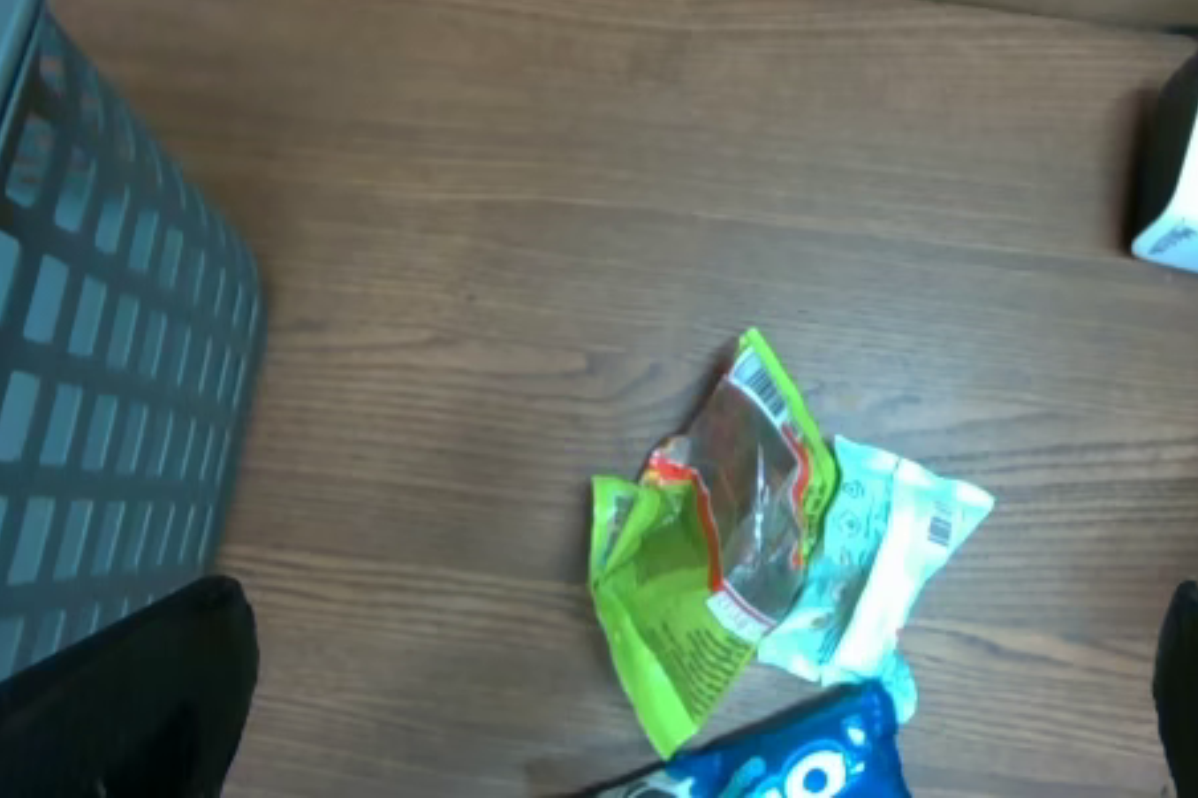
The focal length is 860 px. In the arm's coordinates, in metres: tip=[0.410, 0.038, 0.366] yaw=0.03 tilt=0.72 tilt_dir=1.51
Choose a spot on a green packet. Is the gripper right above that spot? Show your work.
Green packet: pixel (706, 528)
Where the gripper would land: (640, 572)
Gap right in the picture ≈ 0.031 m
Gap up in the picture ≈ 0.021 m
Picture right, in the arm's axes = (cos(yaw), sin(yaw)) = (cos(0.03), sin(0.03)) = (1.000, 0.030)
Picture up, in the arm's axes = (-sin(yaw), cos(yaw)) = (-0.030, 1.000)
Move = gap right × picture right + gap up × picture up = 0.031 × (1.000, 0.030) + 0.021 × (-0.030, 1.000) = (0.030, 0.022) m
Goal = tip + move = (0.410, 0.038) + (0.030, 0.022) = (0.440, 0.060) m
Distance to move = √(0.030² + 0.022²) = 0.037 m
Lined up (within 0.02 m)? 0.037 ≥ 0.02, so no
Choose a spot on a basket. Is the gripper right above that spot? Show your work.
Basket: pixel (51, 290)
Where the gripper would land: (640, 572)
Gap right in the picture ≈ -0.189 m
Gap up in the picture ≈ 0.088 m
Picture right, in the arm's axes = (cos(yaw), sin(yaw)) = (cos(0.03), sin(0.03)) = (1.000, 0.030)
Picture up, in the arm's axes = (-sin(yaw), cos(yaw)) = (-0.030, 1.000)
Move = gap right × picture right + gap up × picture up = -0.189 × (1.000, 0.030) + 0.088 × (-0.030, 1.000) = (-0.192, 0.082) m
Goal = tip + move = (0.410, 0.038) + (-0.192, 0.082) = (0.218, 0.120) m
Distance to move = √((-0.192)² + 0.082²) = 0.209 m
Lined up (within 0.02 m)? 0.209 ≥ 0.02, so no
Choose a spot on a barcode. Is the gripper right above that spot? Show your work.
Barcode: pixel (748, 375)
Where the gripper would land: (640, 572)
Gap right in the picture ≈ 0.052 m
Gap up in the picture ≈ 0.095 m
Picture right, in the arm's axes = (cos(yaw), sin(yaw)) = (cos(0.03), sin(0.03)) = (1.000, 0.030)
Picture up, in the arm's axes = (-sin(yaw), cos(yaw)) = (-0.030, 1.000)
Move = gap right × picture right + gap up × picture up = 0.052 × (1.000, 0.030) + 0.095 × (-0.030, 1.000) = (0.049, 0.097) m
Goal = tip + move = (0.410, 0.038) + (0.049, 0.097) = (0.459, 0.135) m
Distance to move = √(0.049² + 0.097²) = 0.109 m
Lined up (within 0.02 m)? 0.109 ≥ 0.02, so no
